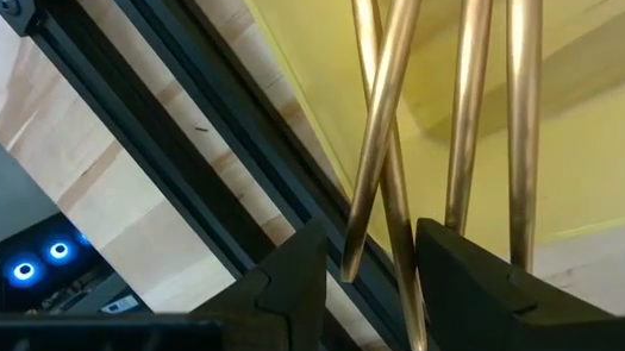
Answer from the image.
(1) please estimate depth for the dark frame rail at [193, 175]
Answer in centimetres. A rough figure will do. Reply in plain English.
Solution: In camera coordinates, the dark frame rail at [193, 175] has a depth of 20 cm.
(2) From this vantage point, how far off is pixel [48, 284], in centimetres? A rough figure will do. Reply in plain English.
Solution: The distance from the camera to pixel [48, 284] is 137 cm.
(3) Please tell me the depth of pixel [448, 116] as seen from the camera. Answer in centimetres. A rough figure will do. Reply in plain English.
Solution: Along the camera's viewing axis, pixel [448, 116] is 15 cm out.
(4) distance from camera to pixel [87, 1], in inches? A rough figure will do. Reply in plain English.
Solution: From where the picture was taken, pixel [87, 1] is about 8 in away.
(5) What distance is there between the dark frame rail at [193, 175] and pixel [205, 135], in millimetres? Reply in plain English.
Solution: The distance separating the dark frame rail at [193, 175] and pixel [205, 135] is roughly 22 mm.
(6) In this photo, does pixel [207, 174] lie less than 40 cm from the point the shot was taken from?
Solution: Yes
